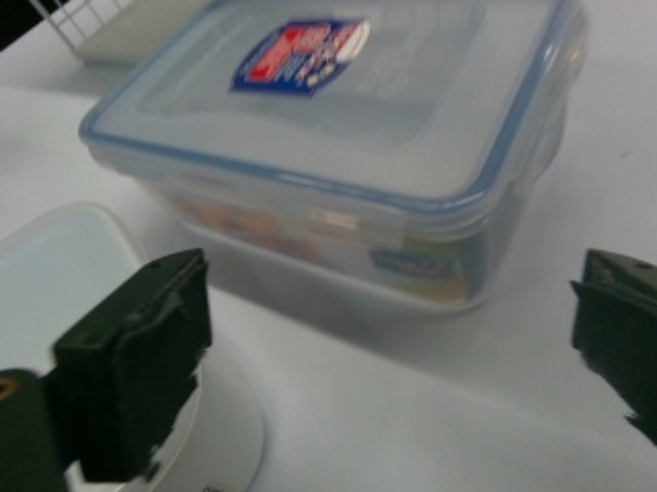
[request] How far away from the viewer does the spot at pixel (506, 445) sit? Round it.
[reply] About 14 cm.
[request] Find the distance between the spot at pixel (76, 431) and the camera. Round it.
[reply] About 7 cm.
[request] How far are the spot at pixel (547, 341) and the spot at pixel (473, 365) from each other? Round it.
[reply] About 3 cm.
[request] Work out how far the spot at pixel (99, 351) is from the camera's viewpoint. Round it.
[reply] About 6 cm.
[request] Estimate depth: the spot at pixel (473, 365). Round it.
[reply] About 16 cm.
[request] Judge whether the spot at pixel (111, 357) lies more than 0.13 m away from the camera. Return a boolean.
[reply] False
